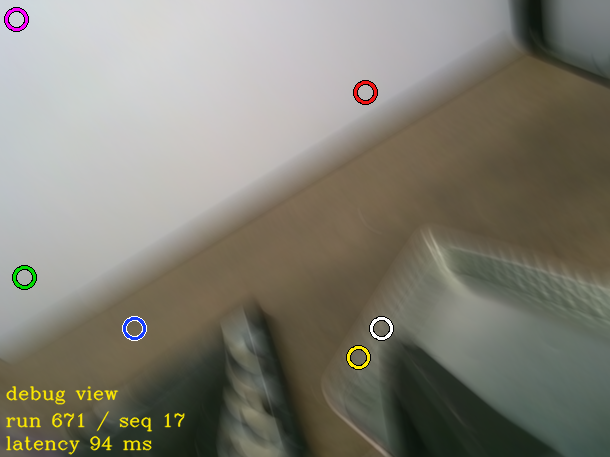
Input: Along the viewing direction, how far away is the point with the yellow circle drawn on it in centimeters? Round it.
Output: 31
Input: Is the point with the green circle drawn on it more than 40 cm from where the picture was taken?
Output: yes
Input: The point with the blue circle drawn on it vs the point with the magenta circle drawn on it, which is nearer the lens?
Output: point with the magenta circle drawn on it
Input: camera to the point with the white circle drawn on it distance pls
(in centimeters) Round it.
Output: 32
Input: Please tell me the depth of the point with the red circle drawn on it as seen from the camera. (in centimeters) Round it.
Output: 57
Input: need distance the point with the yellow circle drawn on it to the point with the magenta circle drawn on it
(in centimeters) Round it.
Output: 53
